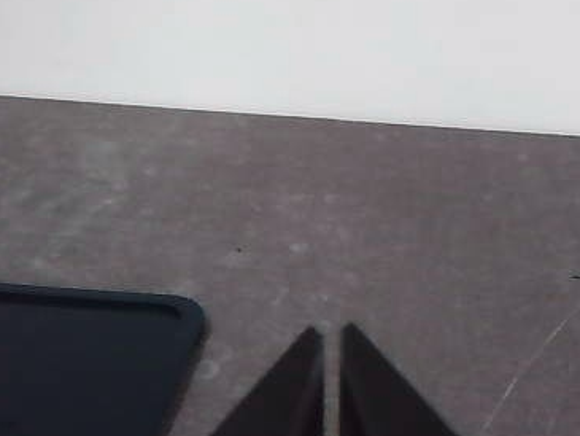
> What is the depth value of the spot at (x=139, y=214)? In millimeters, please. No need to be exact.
534
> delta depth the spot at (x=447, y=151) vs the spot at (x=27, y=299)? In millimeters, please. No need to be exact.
247
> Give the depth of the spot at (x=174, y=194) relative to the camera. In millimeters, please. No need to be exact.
565
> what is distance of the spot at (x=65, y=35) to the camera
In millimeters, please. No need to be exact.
737
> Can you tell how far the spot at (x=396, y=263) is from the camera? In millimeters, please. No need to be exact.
480
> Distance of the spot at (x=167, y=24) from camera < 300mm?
no
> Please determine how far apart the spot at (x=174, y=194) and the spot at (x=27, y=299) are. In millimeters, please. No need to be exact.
165
